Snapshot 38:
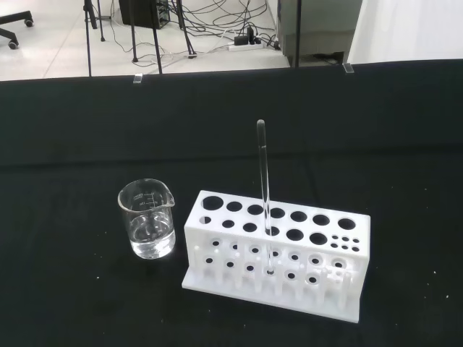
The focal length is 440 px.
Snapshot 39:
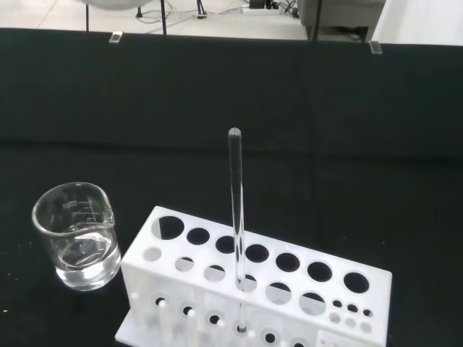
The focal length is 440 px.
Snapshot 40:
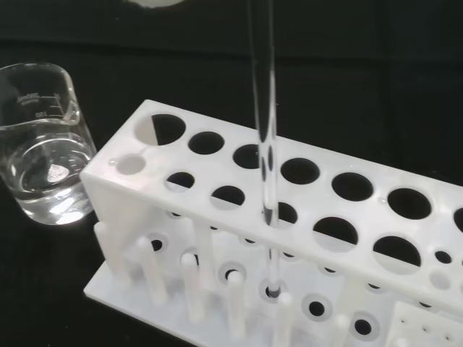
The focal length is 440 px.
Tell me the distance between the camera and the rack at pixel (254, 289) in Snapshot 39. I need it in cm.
The estimated depth of the rack at pixel (254, 289) in Snapshot 39 from the camera is 37.2 cm.
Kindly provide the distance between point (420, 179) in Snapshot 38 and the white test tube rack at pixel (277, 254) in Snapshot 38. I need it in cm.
The Euclidean distance from point (420, 179) in Snapshot 38 to the white test tube rack at pixel (277, 254) in Snapshot 38 measures 32.6 cm.
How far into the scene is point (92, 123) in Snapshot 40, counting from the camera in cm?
Point (92, 123) in Snapshot 40 sits 39.9 cm from the camera.
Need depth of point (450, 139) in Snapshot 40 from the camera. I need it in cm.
The z-distance from the camera to point (450, 139) in Snapshot 40 is 37.5 cm.
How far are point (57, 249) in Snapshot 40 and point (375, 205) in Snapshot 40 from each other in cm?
Taking depth into account, point (57, 249) in Snapshot 40 and point (375, 205) in Snapshot 40 are 21.8 cm apart.
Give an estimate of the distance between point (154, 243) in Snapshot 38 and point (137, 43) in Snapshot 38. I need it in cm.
Taking depth into account, point (154, 243) in Snapshot 38 and point (137, 43) in Snapshot 38 are 259.2 cm apart.
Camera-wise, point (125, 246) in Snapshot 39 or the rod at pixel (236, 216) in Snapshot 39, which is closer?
Looking at point (125, 246) in Snapshot 39 and the rod at pixel (236, 216) in Snapshot 39, the camera sits closer to the rod at pixel (236, 216) in Snapshot 39.
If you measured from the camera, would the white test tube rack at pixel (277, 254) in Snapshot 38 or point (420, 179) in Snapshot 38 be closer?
The nearer to the camera, of the white test tube rack at pixel (277, 254) in Snapshot 38 and point (420, 179) in Snapshot 38, is the white test tube rack at pixel (277, 254) in Snapshot 38.
